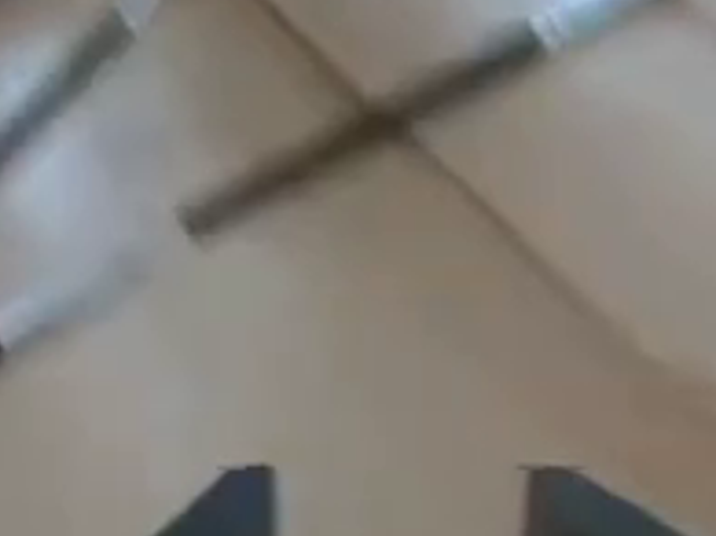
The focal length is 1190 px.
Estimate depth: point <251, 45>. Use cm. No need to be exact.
37 cm
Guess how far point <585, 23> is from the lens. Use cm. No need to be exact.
32 cm
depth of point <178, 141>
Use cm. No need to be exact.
33 cm
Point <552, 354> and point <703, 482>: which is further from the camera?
point <552, 354>
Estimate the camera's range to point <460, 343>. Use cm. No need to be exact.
22 cm
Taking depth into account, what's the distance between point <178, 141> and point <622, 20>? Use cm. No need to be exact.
12 cm
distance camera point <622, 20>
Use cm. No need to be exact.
32 cm
